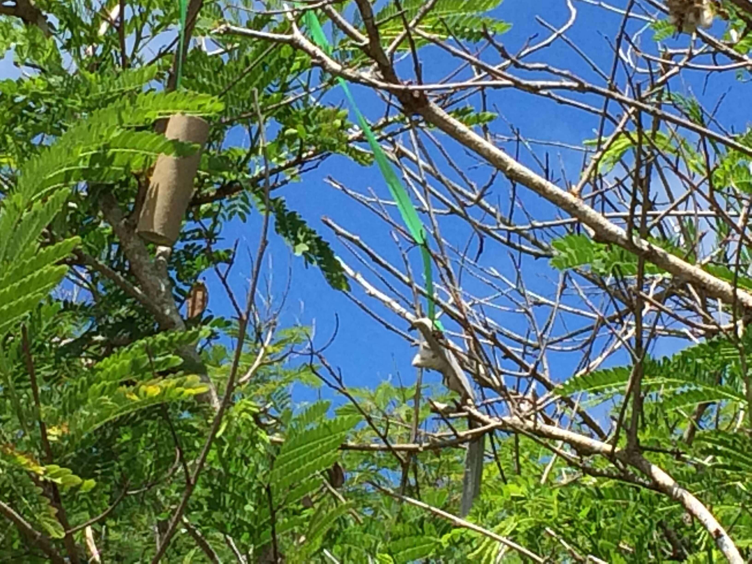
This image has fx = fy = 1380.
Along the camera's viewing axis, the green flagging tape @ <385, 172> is 120.1 centimetres out.
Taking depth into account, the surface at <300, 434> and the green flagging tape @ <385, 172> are 25.7 centimetres apart.
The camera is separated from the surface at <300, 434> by 107.8 centimetres.
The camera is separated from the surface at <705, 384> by 106.3 centimetres.
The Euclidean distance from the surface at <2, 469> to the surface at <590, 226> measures 51.1 centimetres.
